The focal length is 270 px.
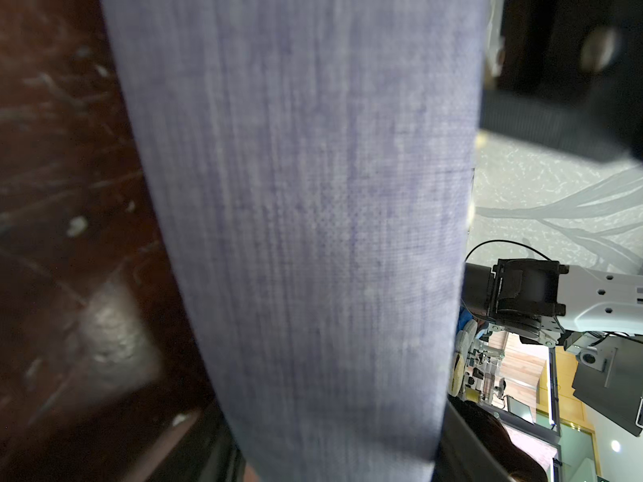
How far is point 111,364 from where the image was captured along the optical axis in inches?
2.57

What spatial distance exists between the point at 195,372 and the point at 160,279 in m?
0.031

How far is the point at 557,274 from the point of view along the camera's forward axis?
1.118ft

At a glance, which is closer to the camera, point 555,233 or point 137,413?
point 137,413

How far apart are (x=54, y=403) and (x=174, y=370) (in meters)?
0.025

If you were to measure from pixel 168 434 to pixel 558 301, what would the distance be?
0.429 metres

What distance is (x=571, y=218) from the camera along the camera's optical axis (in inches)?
22.53

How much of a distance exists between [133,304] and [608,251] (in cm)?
82.5

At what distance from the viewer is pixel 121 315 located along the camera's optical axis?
0.214 ft

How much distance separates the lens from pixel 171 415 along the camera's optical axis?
0.080m

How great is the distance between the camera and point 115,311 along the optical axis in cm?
6.4

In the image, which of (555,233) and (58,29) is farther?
(555,233)

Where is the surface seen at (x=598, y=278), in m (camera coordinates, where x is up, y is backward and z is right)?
(-0.042, -0.315, 0.337)

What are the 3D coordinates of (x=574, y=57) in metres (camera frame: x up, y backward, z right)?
(0.041, -0.061, 0.060)

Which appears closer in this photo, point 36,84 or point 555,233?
point 36,84

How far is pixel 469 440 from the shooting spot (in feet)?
0.232

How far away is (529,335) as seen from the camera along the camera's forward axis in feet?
1.213

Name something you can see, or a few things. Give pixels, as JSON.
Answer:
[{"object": "case", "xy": [313, 250]}]
